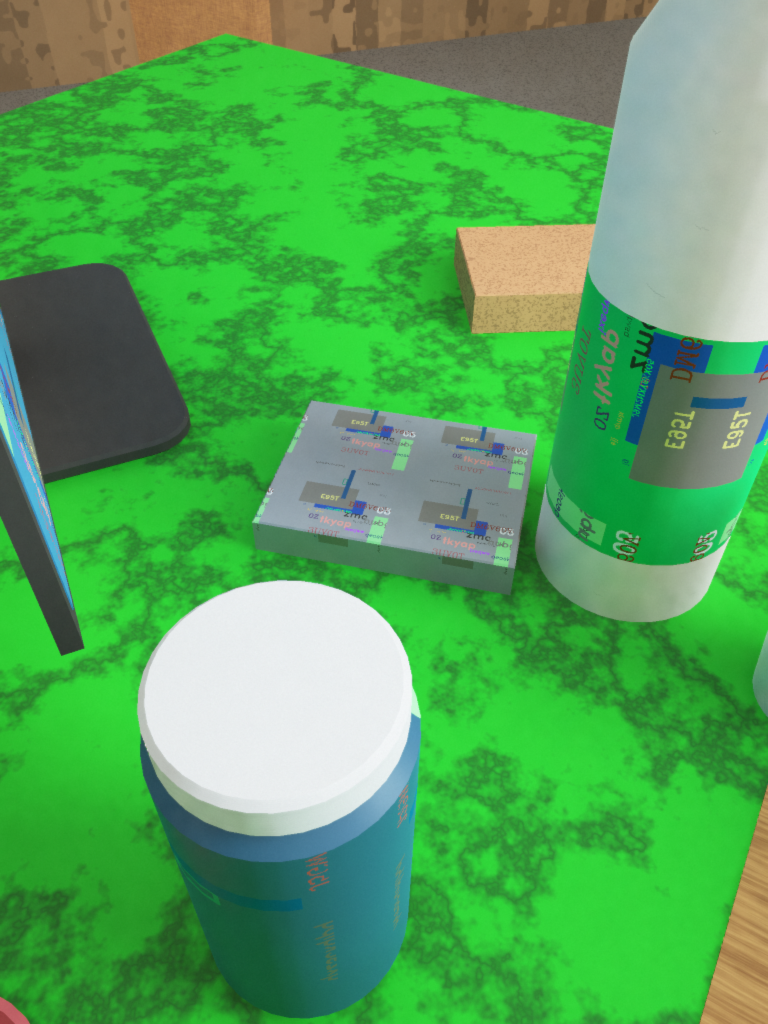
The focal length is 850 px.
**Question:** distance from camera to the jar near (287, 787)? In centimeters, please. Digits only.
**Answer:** 18.5

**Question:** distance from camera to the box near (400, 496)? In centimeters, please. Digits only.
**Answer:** 43.1

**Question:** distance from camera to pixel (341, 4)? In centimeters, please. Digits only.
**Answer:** 277.1

